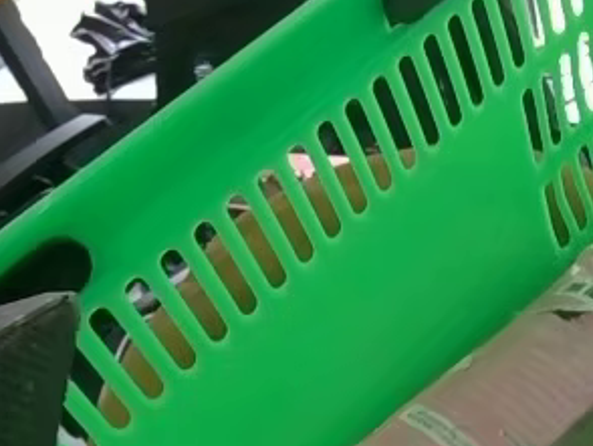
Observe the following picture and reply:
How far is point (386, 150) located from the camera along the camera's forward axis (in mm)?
268

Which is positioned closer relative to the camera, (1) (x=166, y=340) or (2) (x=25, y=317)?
(2) (x=25, y=317)

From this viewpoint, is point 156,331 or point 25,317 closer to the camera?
point 25,317

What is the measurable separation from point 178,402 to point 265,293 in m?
0.044

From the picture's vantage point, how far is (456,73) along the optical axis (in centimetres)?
27.4

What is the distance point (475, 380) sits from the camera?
0.282m

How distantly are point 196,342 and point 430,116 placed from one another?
4.49 inches

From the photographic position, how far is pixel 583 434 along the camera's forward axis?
251 mm

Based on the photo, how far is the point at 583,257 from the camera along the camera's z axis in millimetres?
318

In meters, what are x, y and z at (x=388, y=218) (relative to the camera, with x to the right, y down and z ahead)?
(0.032, -0.001, 0.277)

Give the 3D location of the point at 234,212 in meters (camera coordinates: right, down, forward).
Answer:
(-0.020, -0.003, 0.256)

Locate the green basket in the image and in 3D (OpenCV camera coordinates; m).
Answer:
(315, 223), at (0.006, 0.000, 0.258)

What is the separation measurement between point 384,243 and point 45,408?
0.653 ft

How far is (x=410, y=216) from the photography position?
0.928 ft

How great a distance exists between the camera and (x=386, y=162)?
271mm

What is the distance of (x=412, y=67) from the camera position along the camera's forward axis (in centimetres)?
26.7

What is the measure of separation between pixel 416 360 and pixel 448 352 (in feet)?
0.053
